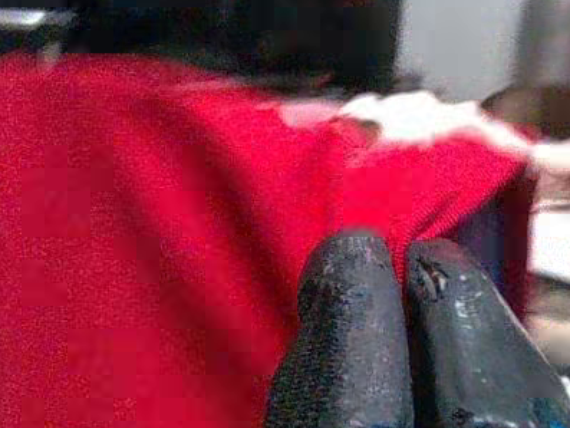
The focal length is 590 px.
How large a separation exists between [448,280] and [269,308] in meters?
0.048

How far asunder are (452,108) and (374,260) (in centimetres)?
84.0

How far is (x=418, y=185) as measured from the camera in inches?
4.25

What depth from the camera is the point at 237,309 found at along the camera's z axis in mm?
119

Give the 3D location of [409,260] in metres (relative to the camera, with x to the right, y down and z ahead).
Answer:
(0.018, 0.007, 0.082)

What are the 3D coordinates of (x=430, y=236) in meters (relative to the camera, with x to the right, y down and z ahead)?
(0.026, 0.004, 0.103)

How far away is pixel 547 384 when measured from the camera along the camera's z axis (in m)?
0.061

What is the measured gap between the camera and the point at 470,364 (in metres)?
0.062

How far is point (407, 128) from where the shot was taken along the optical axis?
2.416 feet

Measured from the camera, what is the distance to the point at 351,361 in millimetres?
61

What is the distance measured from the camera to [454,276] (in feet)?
0.243

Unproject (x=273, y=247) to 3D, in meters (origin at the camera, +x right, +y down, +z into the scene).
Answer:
(-0.002, 0.007, 0.119)

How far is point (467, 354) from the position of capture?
0.206 feet

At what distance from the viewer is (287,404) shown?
6.2cm
